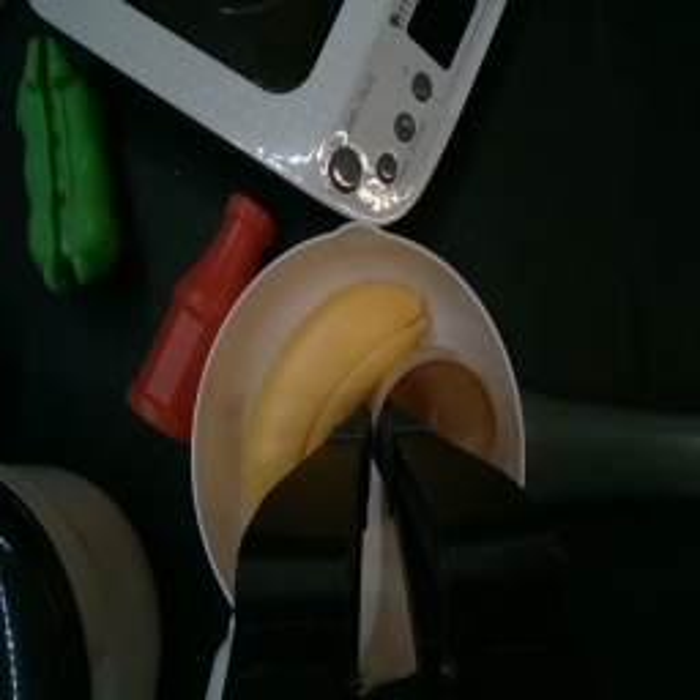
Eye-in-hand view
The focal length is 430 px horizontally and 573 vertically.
Seen from the camera, the point at (135,129) lies at a depth of 6 inches.
The point at (170,143) lies at roughly 6 inches from the camera.
